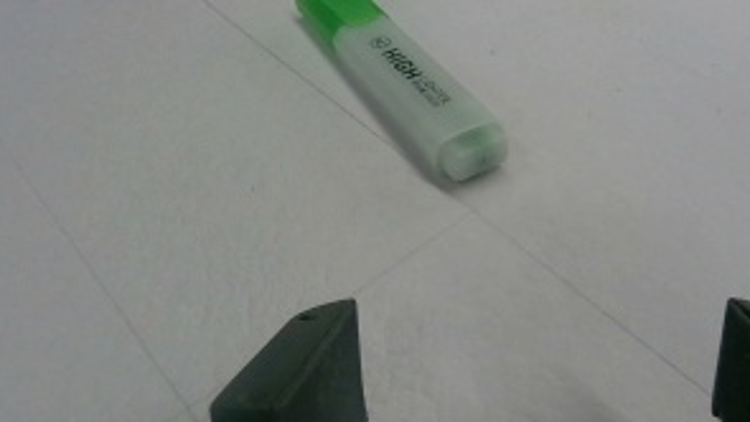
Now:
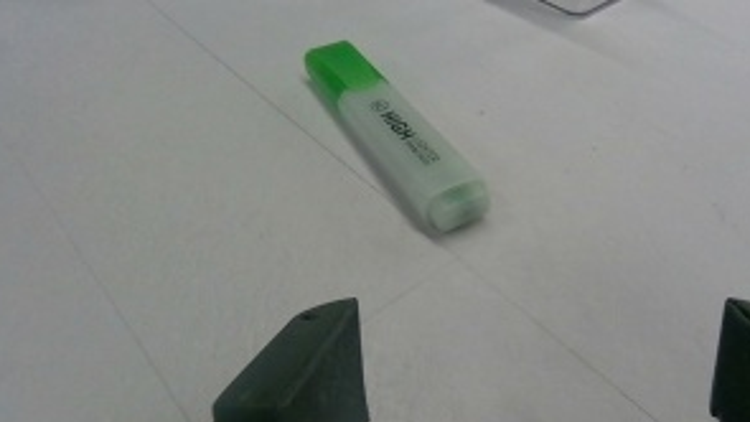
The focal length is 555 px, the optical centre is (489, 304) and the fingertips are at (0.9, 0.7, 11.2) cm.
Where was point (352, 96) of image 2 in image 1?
[349, 32]
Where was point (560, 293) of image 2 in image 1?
[589, 249]
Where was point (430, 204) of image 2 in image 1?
[442, 151]
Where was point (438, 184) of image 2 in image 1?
[450, 128]
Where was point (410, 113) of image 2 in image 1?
[415, 50]
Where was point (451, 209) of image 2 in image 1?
[465, 156]
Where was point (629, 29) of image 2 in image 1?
out of view
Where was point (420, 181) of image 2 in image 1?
[429, 126]
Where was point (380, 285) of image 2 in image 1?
[388, 242]
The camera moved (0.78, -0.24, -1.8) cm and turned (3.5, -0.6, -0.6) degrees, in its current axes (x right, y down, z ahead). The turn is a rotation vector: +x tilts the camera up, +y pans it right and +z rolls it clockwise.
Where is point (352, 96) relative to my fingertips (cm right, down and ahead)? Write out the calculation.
In image 1: (349, 32)
Lens distortion: small
Without the rotation = (349, 32) rotated by (-3.5, 0.6, 0.6) degrees = (361, 72)
Parallax in y = 72 − 96 = -24 px
Pixels from centre = 72 − 304 = -232 px
Depth = (focal length × move down − pixels from centre × move ahead) ÷ parallax = (555 × (-0.24) − (-232) × (-1.8)) ÷ (-24) = (-133.2 − 417.6) ÷ (-24) = -550.8 ÷ (-24) = 22.9 cm
Right of the camera = (x − centre x) × depth ÷ focal length = (352 − 489) × 22.9 ÷ 555 = -5.7 cm
Down from the camera = (y − centre y) × depth ÷ focal length = (96 − 304) × 22.9 ÷ 555 = -8.6 cm
Offset = (right, down, depth) − fingertips = (-5.7, -8.6, 22.9) − (0.9, 0.7, 11.2) = (-6.6, -9.3, 11.7) cm
Is that point where the fingertips would close? no
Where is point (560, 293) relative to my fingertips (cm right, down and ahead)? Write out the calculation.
In image 1: (589, 249)
Lens distortion: small
Without the rotation = (589, 249) rotated by (-3.5, 0.6, 0.6) degrees = (595, 284)
Parallax in x = 595 − 560 = 35 px
Pixels from centre = 595 − 489 = 106 px
Depth = (focal length × move right − pixels from centre × move ahead) ÷ parallax = (555 × 0.78 − 106 × (-1.8)) ÷ 35 = (432.9 − (-190.8)) ÷ 35 = 623.7 ÷ 35 = 17.8 cm
Right of the camera = (x − centre x) × depth ÷ focal length = (560 − 489) × 17.8 ÷ 555 = 2.3 cm
Down from the camera = (y − centre y) × depth ÷ focal length = (293 − 304) × 17.8 ÷ 555 = -0.4 cm
Offset = (right, down, depth) − fingertips = (2.3, -0.4, 17.8) − (0.9, 0.7, 11.2) = (1.4, -1.1, 6.6) cm
Is that point where the fingertips would close? no
